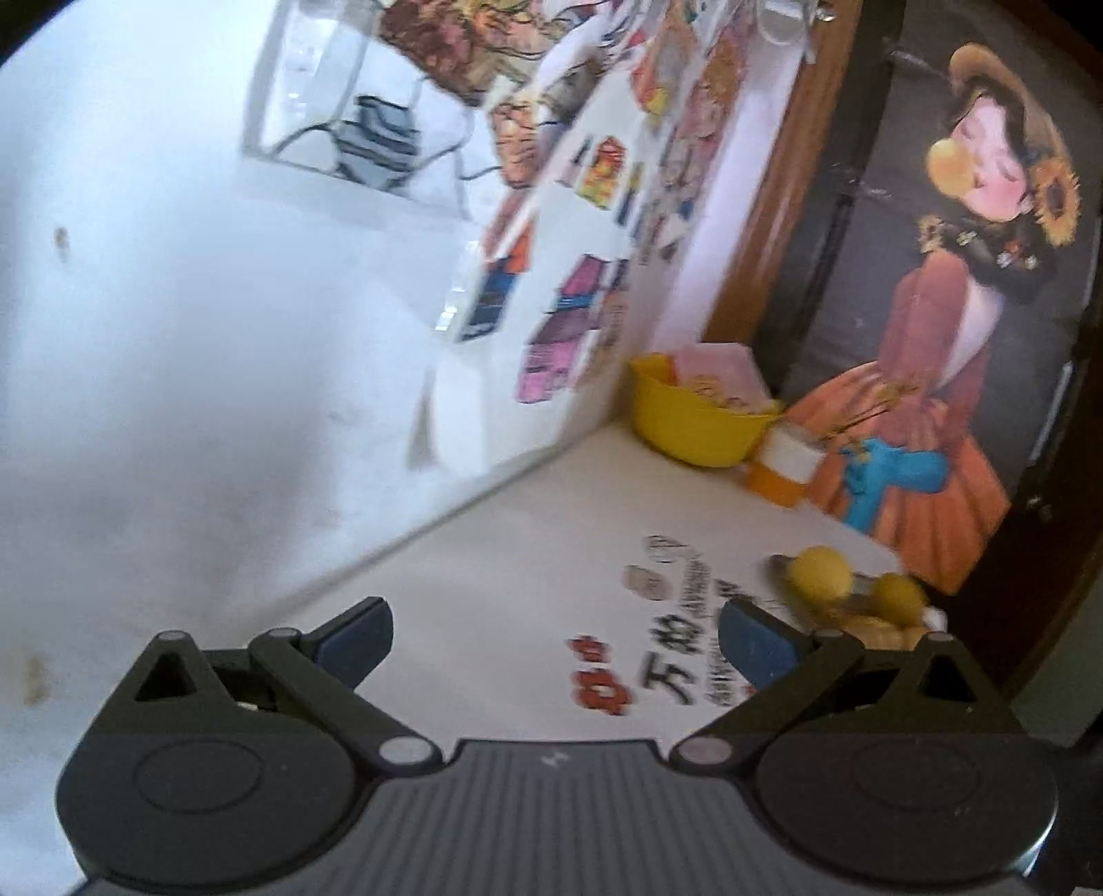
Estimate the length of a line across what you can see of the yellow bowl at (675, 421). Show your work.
True size ≈ 16.8 cm
Edge pixels: (635, 391), (756, 442)
Apparent size = √((756 − 635)² + (442 − 391)²) = 131 px
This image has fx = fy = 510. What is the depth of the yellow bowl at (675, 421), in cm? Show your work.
Depth = focal length × true size ÷ apparent size = 510 × 16.8 ÷ 131 = 65.4 cm
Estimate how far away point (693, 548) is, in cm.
42.8
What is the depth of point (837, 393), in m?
0.87
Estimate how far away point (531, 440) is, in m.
0.37
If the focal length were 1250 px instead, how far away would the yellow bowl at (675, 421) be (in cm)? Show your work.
Depth = focal length × true size ÷ apparent size = 1250 × 16.8 ÷ 131 = 160.3 cm
